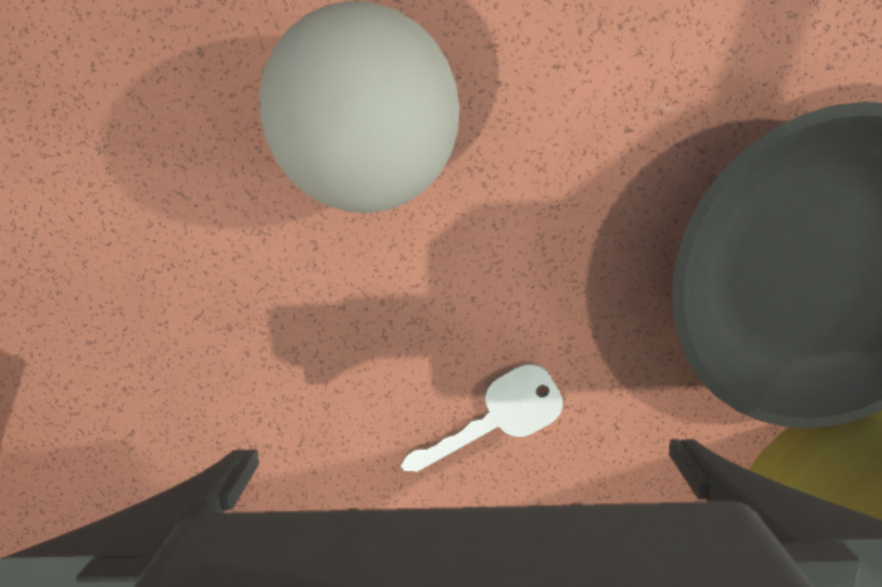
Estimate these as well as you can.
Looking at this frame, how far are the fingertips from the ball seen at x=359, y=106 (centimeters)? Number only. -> 8.0
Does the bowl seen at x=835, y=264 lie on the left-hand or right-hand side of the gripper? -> right
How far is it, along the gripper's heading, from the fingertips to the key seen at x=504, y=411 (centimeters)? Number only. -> 3.0
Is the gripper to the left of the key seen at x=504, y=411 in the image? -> yes
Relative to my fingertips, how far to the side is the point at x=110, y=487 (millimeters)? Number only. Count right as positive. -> -104
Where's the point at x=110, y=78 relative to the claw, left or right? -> left
